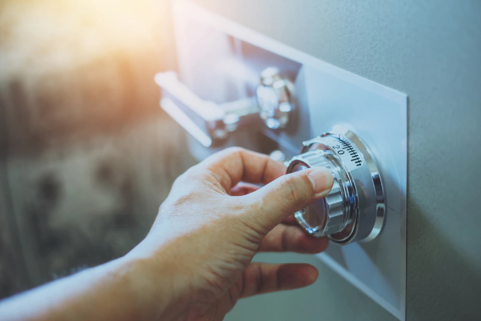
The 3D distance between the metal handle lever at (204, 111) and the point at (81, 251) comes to 268 millimeters.
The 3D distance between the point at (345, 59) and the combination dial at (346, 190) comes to 79 millimeters.
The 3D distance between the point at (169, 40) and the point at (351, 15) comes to 253 millimeters.
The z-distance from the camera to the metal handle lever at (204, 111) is 472 millimeters.
